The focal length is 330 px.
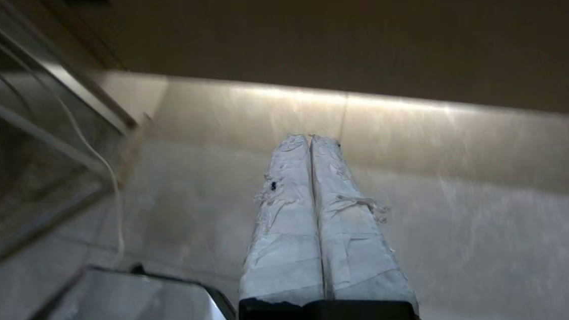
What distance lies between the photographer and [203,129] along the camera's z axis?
37.94 inches

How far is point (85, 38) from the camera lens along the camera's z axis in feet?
2.33

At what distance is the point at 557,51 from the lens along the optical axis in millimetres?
489

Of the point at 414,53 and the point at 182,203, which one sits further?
the point at 182,203

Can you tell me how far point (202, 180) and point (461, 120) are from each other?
0.71 metres

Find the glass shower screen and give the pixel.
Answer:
[31, 98]

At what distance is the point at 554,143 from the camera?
787mm

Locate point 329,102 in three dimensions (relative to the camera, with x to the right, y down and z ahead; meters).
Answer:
(0.128, -0.166, 0.940)

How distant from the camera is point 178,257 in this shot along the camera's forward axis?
2.654 ft

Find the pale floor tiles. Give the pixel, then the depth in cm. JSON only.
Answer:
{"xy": [459, 224], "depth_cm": 73.7}

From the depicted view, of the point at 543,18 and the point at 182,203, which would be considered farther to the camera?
the point at 182,203

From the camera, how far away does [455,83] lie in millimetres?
597

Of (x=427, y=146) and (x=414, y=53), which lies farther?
(x=427, y=146)

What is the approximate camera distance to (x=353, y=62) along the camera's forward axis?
606mm

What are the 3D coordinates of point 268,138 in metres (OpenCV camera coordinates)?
(-0.046, -0.060, 0.918)

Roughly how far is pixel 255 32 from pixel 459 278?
2.141 feet

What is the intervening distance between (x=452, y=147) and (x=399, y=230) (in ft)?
0.86

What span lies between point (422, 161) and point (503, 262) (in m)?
0.28

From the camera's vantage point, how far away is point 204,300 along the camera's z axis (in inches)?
20.54
